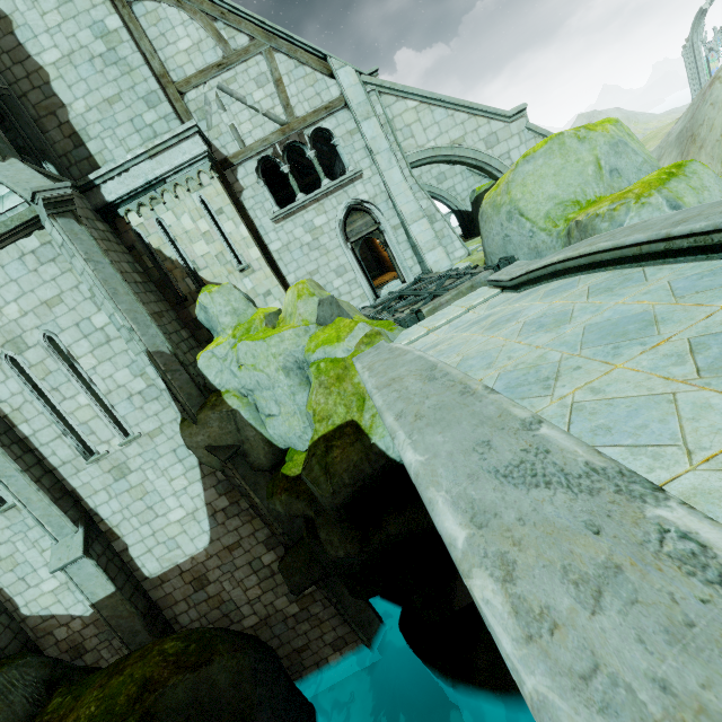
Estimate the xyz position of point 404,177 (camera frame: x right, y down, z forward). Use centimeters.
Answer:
(147, -619, 1219)

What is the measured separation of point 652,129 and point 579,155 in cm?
8698

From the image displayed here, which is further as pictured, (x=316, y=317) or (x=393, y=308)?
(x=393, y=308)

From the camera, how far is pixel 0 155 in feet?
25.6

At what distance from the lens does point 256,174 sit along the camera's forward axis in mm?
11672

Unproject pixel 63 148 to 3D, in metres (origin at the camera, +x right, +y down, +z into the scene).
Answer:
(-8.52, -6.09, 10.34)

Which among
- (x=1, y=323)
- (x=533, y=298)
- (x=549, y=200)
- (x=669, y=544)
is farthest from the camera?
(x=1, y=323)

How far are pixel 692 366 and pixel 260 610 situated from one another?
11356mm

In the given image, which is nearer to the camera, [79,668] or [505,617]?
[505,617]

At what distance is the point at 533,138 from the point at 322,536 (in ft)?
46.6

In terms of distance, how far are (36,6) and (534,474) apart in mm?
15783

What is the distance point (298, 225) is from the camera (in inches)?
483

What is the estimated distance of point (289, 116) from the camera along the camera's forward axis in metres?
11.5

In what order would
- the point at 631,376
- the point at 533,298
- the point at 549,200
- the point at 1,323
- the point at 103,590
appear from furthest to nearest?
the point at 103,590, the point at 1,323, the point at 549,200, the point at 533,298, the point at 631,376

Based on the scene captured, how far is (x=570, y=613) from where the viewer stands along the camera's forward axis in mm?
1002

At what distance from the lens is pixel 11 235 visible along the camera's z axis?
24.6 feet

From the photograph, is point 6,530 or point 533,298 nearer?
point 533,298

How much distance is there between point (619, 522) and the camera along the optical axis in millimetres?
1152

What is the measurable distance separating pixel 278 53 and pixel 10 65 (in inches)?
284

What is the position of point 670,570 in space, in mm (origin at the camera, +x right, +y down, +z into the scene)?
(839, 567, 978)

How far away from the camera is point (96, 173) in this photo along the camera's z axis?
32.7 feet

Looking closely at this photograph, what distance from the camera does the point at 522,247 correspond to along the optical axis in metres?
7.94

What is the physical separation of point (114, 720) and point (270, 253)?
39.0ft
